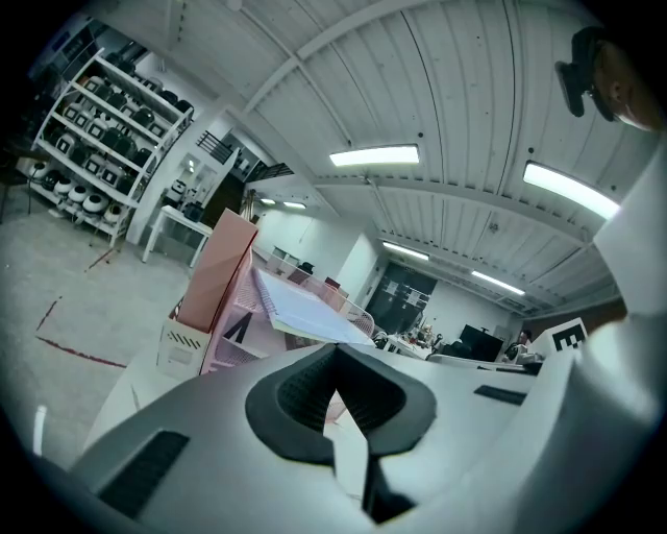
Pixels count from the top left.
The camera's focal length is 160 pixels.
- What's the distance from my viewpoint to the point at 269,348, in m? Number only.
= 0.23
- Give me the range from the camera to the point at 282,245. Report lengths in m. Number only.
= 4.97
- The point at 296,168 or the point at 331,268, which one's closer?
= point at 296,168
